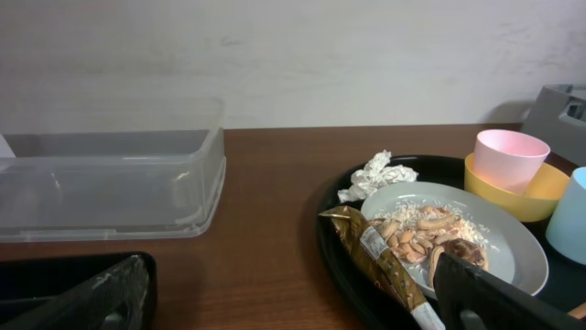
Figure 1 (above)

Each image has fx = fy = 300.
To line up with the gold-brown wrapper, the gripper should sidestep right.
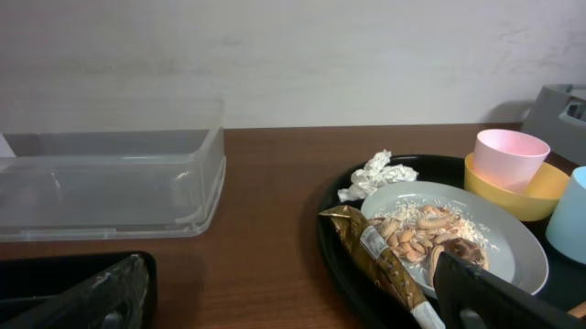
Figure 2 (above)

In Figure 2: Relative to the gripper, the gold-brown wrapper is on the right.
